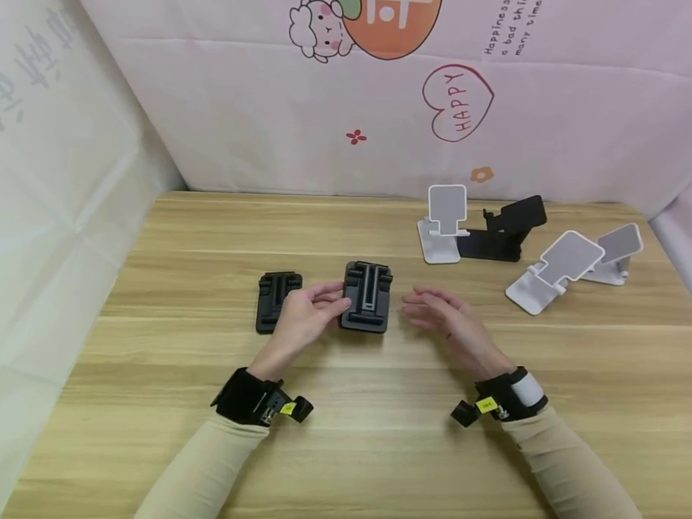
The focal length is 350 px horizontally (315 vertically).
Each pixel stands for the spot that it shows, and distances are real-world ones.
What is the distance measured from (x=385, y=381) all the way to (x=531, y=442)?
0.652 ft

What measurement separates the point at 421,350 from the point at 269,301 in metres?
0.257

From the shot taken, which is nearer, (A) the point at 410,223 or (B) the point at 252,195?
(A) the point at 410,223

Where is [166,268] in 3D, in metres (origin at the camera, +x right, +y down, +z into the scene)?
(-0.313, 0.017, 0.637)

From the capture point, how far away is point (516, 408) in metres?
0.406

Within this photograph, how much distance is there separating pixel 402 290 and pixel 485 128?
0.339 meters

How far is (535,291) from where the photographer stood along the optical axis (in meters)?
0.592

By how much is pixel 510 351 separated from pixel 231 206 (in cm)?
59.6

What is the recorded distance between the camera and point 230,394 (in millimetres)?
396

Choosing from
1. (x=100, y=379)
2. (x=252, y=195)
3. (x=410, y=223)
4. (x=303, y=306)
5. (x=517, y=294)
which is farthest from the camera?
(x=252, y=195)

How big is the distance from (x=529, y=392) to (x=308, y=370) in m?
0.299

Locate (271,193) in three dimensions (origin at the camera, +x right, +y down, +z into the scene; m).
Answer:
(-0.160, -0.157, 0.766)

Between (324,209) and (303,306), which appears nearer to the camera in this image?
(303,306)

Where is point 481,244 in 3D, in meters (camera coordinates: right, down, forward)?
(0.247, -0.031, 0.627)

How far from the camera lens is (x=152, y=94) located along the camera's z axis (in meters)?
0.584

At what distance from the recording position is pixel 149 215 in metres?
0.718

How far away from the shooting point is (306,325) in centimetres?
43.5

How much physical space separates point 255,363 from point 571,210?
0.707m

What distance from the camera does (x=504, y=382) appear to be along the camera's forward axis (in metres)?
0.413

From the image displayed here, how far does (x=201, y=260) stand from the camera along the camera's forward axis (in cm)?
64.0

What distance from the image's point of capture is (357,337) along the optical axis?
1.847 ft

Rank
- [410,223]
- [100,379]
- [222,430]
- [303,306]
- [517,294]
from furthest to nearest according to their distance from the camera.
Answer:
[410,223] > [517,294] > [100,379] > [303,306] > [222,430]

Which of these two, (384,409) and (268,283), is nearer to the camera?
(384,409)
